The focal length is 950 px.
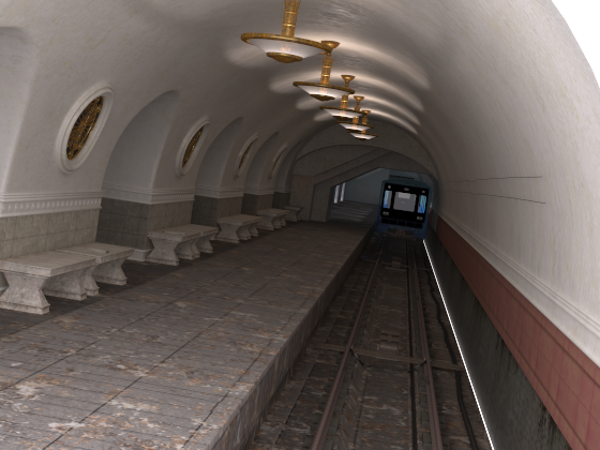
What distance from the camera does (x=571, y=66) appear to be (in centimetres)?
569

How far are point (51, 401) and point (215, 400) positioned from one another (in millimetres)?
1338

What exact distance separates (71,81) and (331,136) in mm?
23993

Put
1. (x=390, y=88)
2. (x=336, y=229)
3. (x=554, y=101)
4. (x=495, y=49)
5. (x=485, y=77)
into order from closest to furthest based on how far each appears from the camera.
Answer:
(x=554, y=101) < (x=495, y=49) < (x=485, y=77) < (x=390, y=88) < (x=336, y=229)

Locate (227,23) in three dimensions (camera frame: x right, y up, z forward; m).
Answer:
(-0.97, 2.70, 12.59)

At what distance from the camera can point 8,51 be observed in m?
9.38

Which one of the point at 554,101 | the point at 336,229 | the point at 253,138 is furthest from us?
the point at 336,229

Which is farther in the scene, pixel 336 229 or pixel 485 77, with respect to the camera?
pixel 336 229

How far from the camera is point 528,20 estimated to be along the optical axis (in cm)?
608

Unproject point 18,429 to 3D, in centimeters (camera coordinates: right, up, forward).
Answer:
(-183, -133, 631)

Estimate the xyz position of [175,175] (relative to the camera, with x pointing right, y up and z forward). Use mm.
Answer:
(-2298, 921, 17498)

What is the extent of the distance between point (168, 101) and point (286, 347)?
5859 millimetres

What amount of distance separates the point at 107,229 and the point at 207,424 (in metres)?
9.68

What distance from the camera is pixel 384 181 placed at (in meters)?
40.4

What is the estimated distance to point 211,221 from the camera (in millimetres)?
22155

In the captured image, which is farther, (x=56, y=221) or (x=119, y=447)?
(x=56, y=221)

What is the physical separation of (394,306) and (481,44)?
52.1ft

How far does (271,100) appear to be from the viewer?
2123 cm

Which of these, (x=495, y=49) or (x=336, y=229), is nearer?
(x=495, y=49)

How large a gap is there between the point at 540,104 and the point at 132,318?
549cm

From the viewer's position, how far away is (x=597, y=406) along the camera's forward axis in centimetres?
606

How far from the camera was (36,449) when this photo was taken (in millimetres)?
5973

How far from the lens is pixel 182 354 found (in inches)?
367
